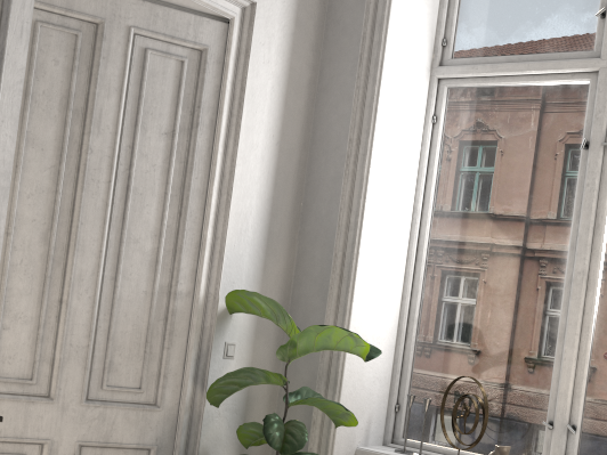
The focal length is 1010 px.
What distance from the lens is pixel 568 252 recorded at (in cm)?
480

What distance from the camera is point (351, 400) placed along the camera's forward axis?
192 inches

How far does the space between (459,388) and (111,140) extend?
6.89ft

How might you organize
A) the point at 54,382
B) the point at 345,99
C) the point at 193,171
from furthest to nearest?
the point at 345,99, the point at 193,171, the point at 54,382

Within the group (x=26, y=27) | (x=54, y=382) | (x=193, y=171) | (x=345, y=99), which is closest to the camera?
(x=26, y=27)

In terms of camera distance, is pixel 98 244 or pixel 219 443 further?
pixel 219 443

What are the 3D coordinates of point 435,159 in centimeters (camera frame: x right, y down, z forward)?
(67, -34, 526)

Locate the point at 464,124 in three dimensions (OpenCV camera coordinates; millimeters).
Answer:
(805, -511, 5219)

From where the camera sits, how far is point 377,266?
500cm

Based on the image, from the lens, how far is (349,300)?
15.9ft

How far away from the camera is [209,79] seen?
4512 millimetres

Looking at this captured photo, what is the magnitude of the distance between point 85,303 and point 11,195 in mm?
543

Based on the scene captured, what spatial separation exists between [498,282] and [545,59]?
1.08 meters

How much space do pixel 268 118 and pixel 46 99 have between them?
1.13 meters

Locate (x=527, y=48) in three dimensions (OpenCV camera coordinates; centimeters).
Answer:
(108, -86, 509)

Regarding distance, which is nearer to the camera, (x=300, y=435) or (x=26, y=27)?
(x=26, y=27)

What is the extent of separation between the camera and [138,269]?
4.35 metres

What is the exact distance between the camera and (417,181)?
5273 millimetres

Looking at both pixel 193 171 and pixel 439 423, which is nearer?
pixel 193 171

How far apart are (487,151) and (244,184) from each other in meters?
1.26

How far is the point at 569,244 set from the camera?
4.81 meters

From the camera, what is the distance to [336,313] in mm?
4871

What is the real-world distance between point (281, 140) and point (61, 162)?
1.18 metres
